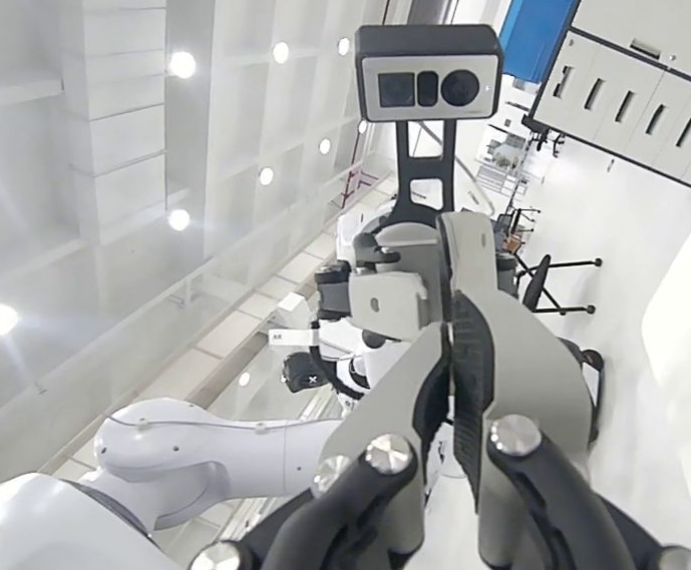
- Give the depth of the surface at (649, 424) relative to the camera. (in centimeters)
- Somewhere near 182.6 cm.
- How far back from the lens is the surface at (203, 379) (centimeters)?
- Its depth is about 520.6 cm.
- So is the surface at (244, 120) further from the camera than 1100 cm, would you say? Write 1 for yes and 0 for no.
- 0
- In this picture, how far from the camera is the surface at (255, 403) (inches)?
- It's 211.3 in away.
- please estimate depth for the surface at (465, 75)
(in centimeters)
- Approximately 22.3 cm.
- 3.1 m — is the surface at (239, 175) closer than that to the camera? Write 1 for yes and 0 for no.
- 0
